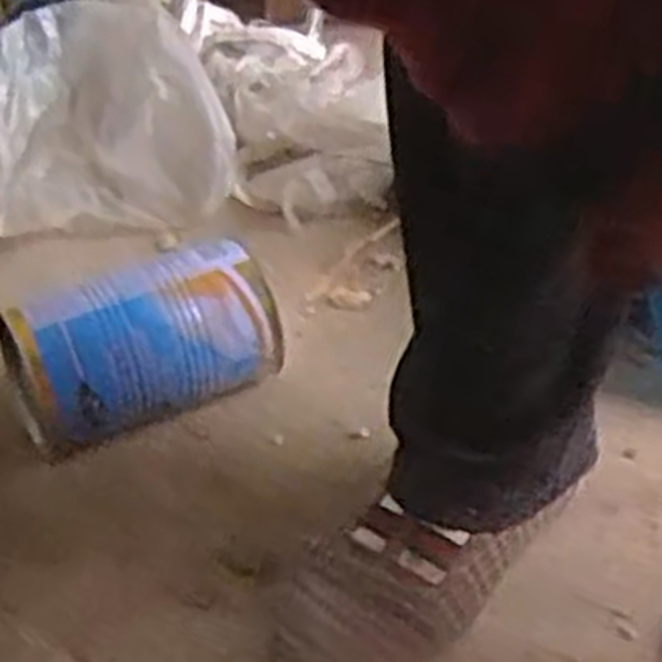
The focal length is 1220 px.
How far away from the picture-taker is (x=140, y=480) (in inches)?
30.37

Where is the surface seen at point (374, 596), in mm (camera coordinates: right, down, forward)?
(21, 134, 620)

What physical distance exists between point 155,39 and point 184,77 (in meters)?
0.061

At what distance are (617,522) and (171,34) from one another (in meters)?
0.655

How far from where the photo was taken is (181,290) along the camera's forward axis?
803mm

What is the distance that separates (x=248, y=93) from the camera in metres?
1.217

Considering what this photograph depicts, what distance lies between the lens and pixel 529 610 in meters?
0.685

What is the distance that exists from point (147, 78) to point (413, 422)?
0.559 metres

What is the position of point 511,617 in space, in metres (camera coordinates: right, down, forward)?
(0.098, 0.157, 0.680)

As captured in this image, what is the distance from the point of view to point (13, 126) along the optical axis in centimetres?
113.4

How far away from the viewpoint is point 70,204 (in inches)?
43.07

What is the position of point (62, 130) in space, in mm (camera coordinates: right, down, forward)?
(-259, -193, 1154)

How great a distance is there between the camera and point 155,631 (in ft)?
2.235

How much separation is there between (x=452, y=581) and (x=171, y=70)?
633mm

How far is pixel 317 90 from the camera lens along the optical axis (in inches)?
46.13

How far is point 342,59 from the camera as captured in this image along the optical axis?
1.201 metres

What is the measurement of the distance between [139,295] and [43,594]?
20.8cm
